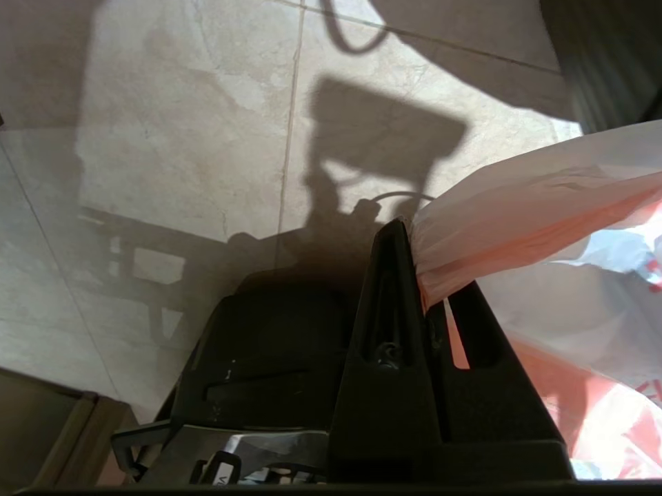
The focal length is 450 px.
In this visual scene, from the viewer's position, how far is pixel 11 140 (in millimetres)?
511

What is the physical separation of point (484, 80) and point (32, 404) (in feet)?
3.360

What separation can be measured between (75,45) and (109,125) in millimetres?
79

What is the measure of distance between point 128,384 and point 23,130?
0.574m

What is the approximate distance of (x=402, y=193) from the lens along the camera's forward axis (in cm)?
48.0

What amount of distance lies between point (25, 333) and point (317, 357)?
26.05 inches

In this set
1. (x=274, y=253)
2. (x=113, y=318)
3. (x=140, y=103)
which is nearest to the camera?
(x=140, y=103)

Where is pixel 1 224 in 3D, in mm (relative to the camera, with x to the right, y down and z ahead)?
(-423, -30, 611)

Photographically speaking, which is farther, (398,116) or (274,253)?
(274,253)

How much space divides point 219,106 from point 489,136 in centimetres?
26.0

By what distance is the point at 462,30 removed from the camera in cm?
35.2

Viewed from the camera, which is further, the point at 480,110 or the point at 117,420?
the point at 117,420

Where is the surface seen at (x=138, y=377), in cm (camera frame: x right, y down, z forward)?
(-36.8, 24.9, 88.6)

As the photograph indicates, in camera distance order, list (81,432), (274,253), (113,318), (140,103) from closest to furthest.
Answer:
(140,103) < (274,253) < (113,318) < (81,432)

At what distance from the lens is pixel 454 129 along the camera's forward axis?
41.3cm

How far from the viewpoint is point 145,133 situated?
47.7 cm

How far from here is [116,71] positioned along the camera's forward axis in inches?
17.10

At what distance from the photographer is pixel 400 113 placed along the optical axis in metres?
0.412

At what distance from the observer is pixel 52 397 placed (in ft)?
3.125

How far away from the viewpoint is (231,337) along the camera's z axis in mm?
498

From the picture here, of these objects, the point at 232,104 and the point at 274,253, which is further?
the point at 274,253

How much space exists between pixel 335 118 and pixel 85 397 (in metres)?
0.854

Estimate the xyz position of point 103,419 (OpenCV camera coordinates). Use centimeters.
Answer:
(-47.0, 35.6, 96.0)
